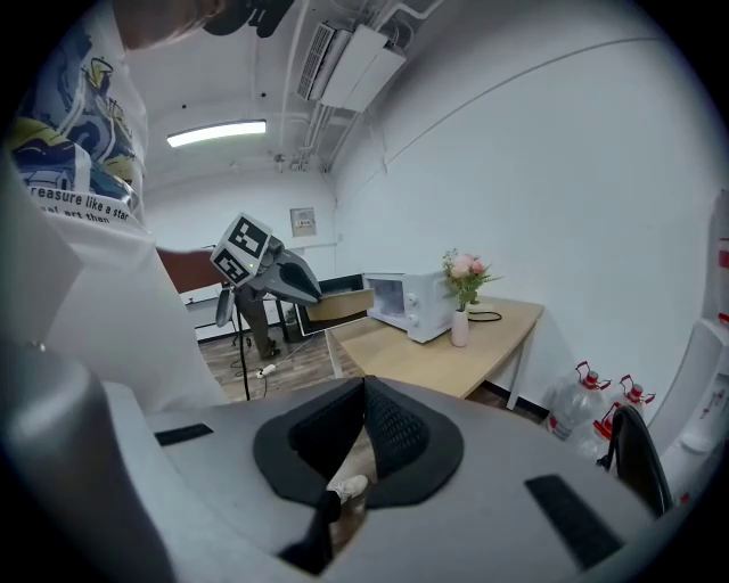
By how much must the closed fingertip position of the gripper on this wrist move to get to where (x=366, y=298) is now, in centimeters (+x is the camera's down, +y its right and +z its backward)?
(-3.6, 0.9, -26.2)

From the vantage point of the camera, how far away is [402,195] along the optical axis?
1.553 meters

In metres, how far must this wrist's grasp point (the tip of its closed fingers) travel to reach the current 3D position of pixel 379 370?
0.410

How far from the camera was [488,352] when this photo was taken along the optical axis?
456 mm

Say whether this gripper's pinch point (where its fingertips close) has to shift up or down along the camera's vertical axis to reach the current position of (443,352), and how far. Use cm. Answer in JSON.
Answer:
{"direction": "down", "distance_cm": 14.4}

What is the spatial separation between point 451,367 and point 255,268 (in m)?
0.515

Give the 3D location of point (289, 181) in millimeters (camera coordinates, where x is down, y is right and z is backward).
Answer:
(-2162, -1481, -2903)

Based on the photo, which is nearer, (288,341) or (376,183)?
(376,183)

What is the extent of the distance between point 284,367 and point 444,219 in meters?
2.226

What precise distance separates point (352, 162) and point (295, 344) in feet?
9.652

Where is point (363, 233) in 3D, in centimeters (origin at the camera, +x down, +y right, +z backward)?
(-80.7, -1.6, -235.7)

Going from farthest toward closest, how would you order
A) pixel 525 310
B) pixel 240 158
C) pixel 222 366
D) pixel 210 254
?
1. pixel 240 158
2. pixel 222 366
3. pixel 525 310
4. pixel 210 254

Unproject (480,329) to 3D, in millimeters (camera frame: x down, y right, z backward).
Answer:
(155, 461, -607)

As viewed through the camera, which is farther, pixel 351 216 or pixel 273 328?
pixel 273 328

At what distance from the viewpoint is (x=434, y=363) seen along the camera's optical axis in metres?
0.461

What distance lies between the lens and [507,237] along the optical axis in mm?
814

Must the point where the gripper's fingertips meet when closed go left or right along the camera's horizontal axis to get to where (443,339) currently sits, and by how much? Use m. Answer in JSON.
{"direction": "right", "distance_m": 0.294}

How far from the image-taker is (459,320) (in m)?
0.506

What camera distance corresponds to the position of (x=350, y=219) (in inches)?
106.00

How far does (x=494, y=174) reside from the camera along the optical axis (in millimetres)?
777

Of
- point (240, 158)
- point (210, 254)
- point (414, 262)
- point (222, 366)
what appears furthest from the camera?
point (240, 158)

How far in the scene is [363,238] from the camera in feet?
7.792

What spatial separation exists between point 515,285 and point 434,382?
33.96 inches

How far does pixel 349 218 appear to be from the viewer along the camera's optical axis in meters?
2.712

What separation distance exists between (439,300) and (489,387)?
1.068 m

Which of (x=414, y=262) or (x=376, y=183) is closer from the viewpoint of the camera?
(x=414, y=262)

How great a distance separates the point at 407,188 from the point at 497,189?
0.877m
